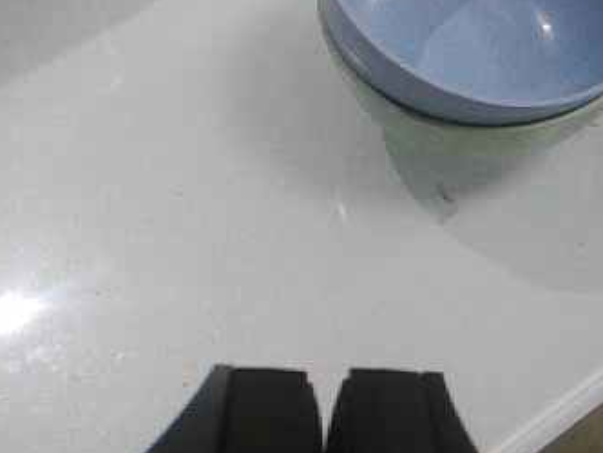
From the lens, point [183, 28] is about 43.1 cm away.
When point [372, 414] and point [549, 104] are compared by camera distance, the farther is point [549, 104].
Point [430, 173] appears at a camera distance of 38.1 cm.
